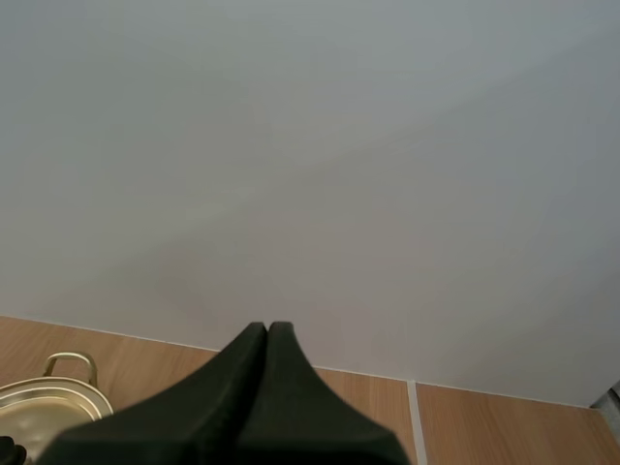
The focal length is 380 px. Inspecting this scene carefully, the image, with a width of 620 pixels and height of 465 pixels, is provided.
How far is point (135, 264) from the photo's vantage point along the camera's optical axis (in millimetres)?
443

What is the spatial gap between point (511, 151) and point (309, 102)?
17.3 centimetres

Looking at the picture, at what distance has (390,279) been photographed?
1.361ft

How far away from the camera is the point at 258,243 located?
0.402 m

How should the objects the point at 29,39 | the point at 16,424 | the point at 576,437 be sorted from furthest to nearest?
1. the point at 576,437
2. the point at 16,424
3. the point at 29,39

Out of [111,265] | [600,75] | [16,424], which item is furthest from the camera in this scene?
[111,265]

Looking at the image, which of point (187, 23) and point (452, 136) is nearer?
point (187, 23)

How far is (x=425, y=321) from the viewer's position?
451 mm

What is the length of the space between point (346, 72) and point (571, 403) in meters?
0.551

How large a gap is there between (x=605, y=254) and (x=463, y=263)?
0.134 m

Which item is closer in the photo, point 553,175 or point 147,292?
point 553,175

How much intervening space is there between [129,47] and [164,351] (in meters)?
0.387

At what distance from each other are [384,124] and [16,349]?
54.1 cm

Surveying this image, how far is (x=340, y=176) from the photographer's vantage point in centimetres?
34.3

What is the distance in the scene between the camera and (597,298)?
0.403m

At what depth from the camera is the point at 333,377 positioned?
51.8 centimetres

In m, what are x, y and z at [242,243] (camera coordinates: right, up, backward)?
(-0.075, -0.008, -0.404)

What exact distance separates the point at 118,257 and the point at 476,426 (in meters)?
0.496

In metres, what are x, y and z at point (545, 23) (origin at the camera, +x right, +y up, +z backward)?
(0.161, 0.146, -0.256)

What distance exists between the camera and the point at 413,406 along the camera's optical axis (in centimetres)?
49.6

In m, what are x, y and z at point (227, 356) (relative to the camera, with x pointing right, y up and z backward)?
(-0.020, -0.028, -0.089)

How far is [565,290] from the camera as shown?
15.73 inches

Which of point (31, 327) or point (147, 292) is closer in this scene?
point (147, 292)
